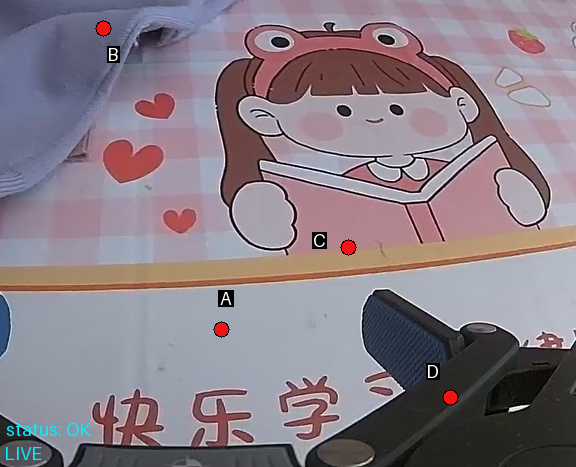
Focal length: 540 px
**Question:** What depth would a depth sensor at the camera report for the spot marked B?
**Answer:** 28.1 centimetres

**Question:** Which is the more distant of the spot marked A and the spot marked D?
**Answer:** the spot marked A

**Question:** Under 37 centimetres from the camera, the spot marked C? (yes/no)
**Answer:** yes

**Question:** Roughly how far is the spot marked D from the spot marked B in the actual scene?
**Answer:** 28.1 centimetres

